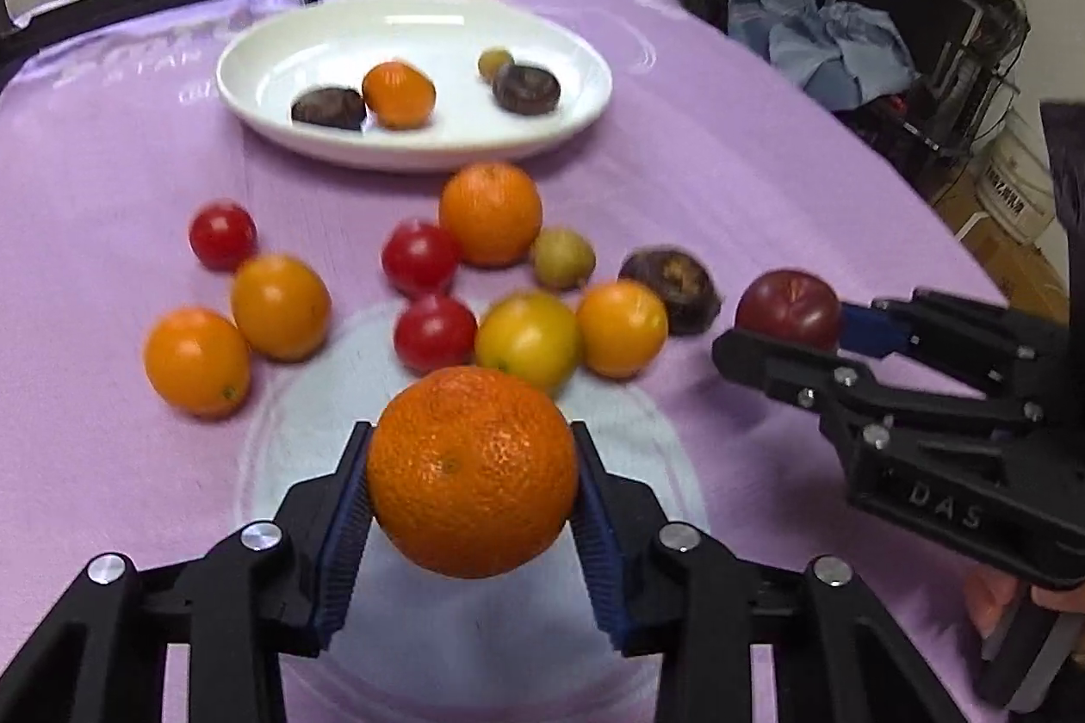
- Suppose the red tomato at (x=435, y=332) and the orange at (x=474, y=456) were aligned directly in front of the lens, one behind the other. Which would hide the other, the red tomato at (x=435, y=332) or the orange at (x=474, y=456)?
= the orange
- If the image were rotated by four quarter turns, would the white plate at (x=325, y=45) sit on the left or right?
= left
